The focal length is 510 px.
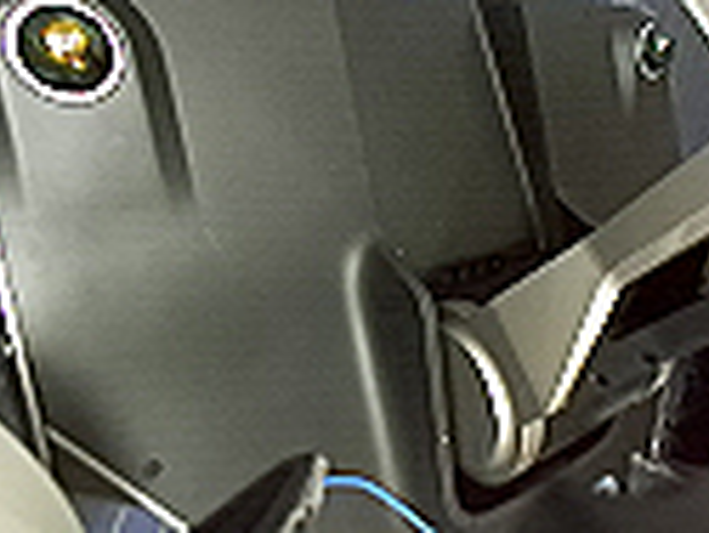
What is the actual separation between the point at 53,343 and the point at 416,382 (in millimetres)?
225

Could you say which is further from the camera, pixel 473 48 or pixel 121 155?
pixel 473 48

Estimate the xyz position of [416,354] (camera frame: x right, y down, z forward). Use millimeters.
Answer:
(44, 62, 356)

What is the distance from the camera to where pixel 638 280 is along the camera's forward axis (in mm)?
263

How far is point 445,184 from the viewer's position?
0.450 m

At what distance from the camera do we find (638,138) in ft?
1.773

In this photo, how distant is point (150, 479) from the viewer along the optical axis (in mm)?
303

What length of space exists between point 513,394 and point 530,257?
21.5 cm

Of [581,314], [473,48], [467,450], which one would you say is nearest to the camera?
[581,314]

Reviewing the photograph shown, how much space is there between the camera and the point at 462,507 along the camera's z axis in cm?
36.8

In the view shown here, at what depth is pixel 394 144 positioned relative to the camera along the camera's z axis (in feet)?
1.414

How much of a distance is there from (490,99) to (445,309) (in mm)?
240

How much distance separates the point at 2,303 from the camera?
0.919 ft

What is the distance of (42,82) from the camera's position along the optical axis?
0.930 ft

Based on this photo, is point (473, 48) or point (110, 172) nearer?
point (110, 172)

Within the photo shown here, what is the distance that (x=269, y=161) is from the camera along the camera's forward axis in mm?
350

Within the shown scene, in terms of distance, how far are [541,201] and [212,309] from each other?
33.2 cm

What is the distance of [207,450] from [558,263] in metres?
0.238

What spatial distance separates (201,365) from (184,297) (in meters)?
0.043

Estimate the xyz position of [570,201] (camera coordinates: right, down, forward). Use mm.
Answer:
(208, -63, 477)

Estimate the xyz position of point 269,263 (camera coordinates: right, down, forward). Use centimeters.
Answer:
(-5.6, -0.2, 34.4)

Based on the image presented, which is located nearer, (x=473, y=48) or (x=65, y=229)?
(x=65, y=229)

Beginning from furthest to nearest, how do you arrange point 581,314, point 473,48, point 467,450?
1. point 473,48
2. point 467,450
3. point 581,314
